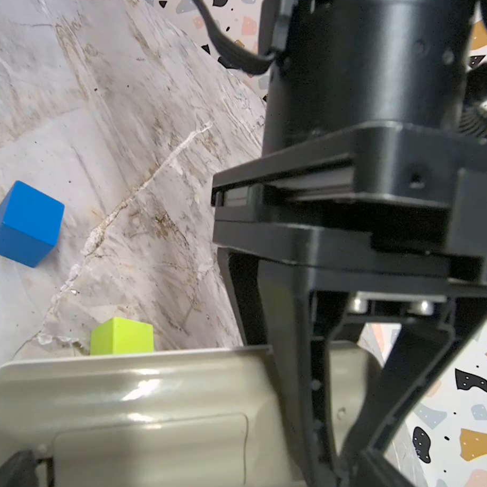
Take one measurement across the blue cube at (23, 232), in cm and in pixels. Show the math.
Physical size ~ 4.0 cm
Edge pixels: (13, 259), (40, 192)
Size in pixels = sqrt((40 - 13)**2 + (259 - 192)**2) = 72 px
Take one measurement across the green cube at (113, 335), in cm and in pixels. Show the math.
Physical size ~ 3.8 cm
Edge pixels: (91, 337), (153, 334)
Size in pixels = sqrt((153 - 91)**2 + (337 - 334)**2) = 62 px
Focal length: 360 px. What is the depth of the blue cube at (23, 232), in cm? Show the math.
Depth = focal length * physical size / size in pixels = 360 * 4.0 / 72 = 20.0 cm
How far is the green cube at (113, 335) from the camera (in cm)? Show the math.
Depth = focal length * physical size / size in pixels = 360 * 3.8 / 62 = 22.1 cm
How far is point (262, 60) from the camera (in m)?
0.11
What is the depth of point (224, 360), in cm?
11.4
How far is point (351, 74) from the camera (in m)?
0.09
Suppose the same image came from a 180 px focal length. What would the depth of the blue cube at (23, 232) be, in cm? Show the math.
Depth = focal length * physical size / size in pixels = 180 * 4.0 / 72 = 10.0 cm
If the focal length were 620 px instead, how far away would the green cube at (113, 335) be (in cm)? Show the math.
Depth = focal length * physical size / size in pixels = 620 * 3.8 / 62 = 38.0 cm
